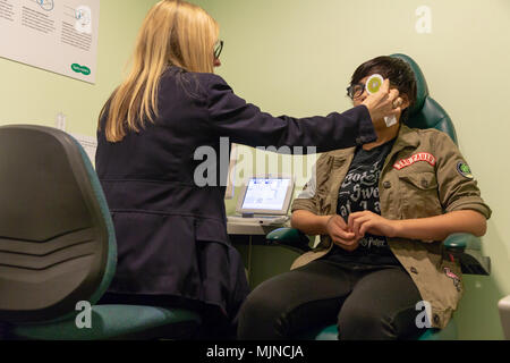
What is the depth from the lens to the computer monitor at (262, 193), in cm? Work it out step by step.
Edge pixels: (240, 196), (293, 196)
Actual span across the line of sight: about 26.5 cm
Apparent span = 293 - 240 = 53 px
Focal length: about 460 px
Depth = focal length * actual span / apparent span = 460 * 26.5 / 53 = 230.0 cm
